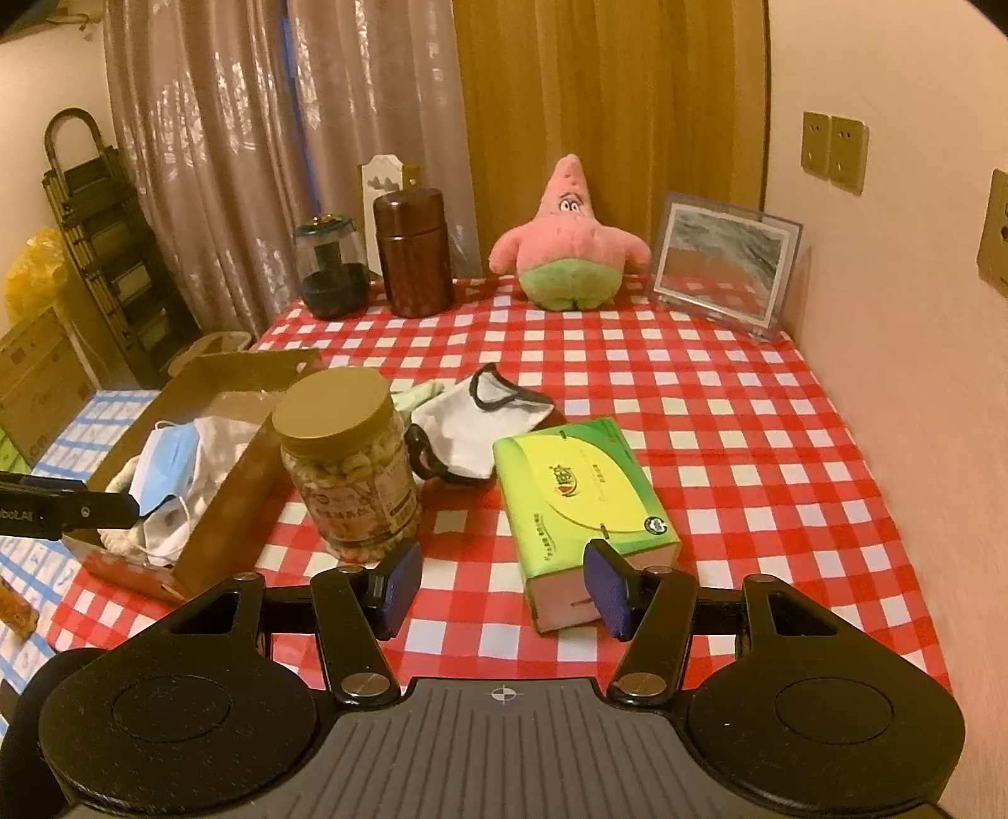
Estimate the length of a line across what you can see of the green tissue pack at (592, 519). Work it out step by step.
Physical span ≈ 9.9 cm
Edge pixels: (515, 539), (661, 503)
Apparent span = √((661 - 515)² + (539 - 503)²) = 150 px
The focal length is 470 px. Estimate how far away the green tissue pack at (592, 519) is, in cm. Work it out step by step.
Depth = focal length · physical span / apparent span = 470 · 9.9 / 150 = 31.0 cm
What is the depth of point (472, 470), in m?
0.446
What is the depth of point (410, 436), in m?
0.409
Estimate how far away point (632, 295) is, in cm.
73.3
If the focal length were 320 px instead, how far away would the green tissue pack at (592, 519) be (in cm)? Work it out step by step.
Depth = focal length · physical span / apparent span = 320 · 9.9 / 150 = 21.1 cm
